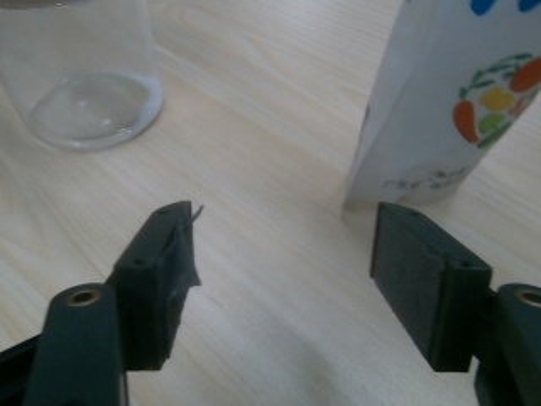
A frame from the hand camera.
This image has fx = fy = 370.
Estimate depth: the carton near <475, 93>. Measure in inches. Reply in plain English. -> 4.9 inches.
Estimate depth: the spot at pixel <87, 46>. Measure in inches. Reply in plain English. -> 6.0 inches.
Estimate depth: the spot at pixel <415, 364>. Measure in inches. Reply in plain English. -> 5.5 inches.
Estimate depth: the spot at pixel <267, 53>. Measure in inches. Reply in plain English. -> 10.4 inches.
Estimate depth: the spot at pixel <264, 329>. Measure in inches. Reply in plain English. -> 5.6 inches.
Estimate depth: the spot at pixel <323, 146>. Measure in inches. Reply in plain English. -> 8.2 inches.
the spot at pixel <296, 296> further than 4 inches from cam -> Yes.
